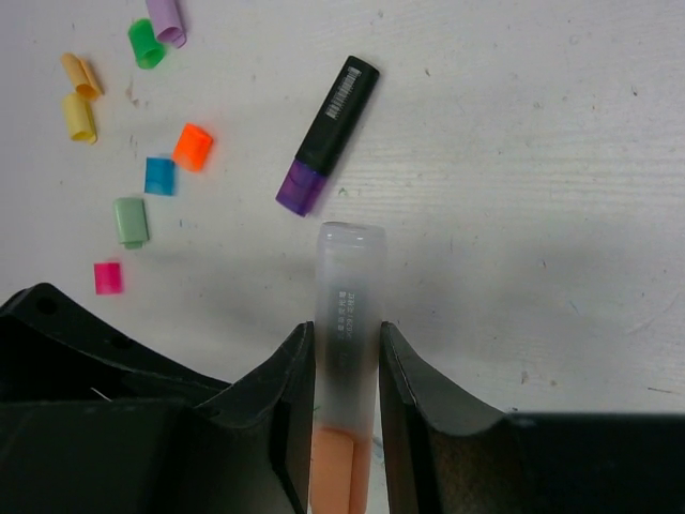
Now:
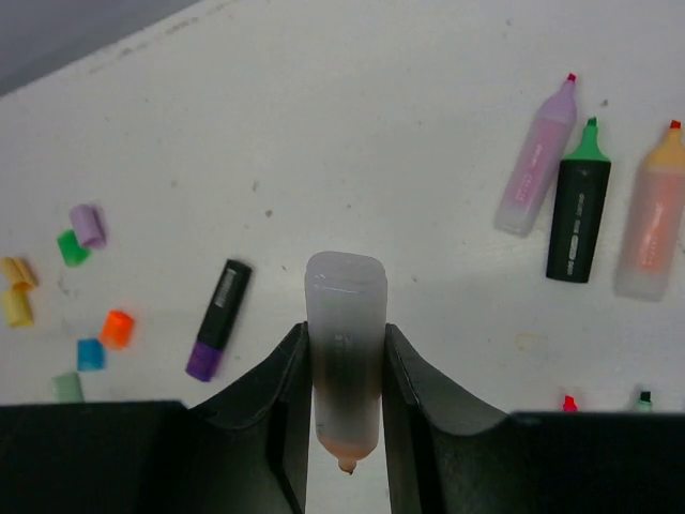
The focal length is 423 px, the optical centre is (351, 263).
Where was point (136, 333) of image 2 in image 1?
[216, 154]
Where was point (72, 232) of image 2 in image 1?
[148, 23]
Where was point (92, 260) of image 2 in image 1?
[169, 61]
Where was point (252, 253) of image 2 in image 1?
[382, 51]
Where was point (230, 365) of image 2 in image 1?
[332, 199]
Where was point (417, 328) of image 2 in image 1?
[620, 163]
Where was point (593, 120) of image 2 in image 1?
out of view
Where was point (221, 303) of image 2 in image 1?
[334, 113]
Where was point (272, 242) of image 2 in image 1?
[415, 35]
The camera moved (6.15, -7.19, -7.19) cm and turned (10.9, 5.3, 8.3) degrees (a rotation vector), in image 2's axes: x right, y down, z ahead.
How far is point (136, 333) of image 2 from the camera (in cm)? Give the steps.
Same point in image 1: (216, 154)
Lens distortion: small
Without the rotation = (216, 154) rotated by (-10.9, -5.3, -8.3) degrees = (167, 258)
Shift in y = 258 - 333 = -75 px
Pixels from centre = 258 - 263 = -5 px
Depth = (focal length * move down - pixels from centre * move ahead) / shift = (423 * (-7.19) - (-5) * (-7.19)) / (-75) = (-3041.37 - 35.95) / (-75) = -3077.32 / (-75) = 41.0 cm
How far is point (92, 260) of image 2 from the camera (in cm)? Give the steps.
Same point in image 1: (169, 61)
Lens distortion: small
Without the rotation = (169, 61) rotated by (-10.9, -5.3, -8.3) degrees = (113, 175)
Shift in y = 175 - 260 = -85 px
Pixels from centre = 175 - 263 = -88 px
Depth = (focal length * move down - pixels from centre * move ahead) / shift = (423 * (-7.19) - (-88) * (-7.19)) / (-85) = (-3041.37 - 632.72) / (-85) = -3674.09 / (-85) = 43.2 cm
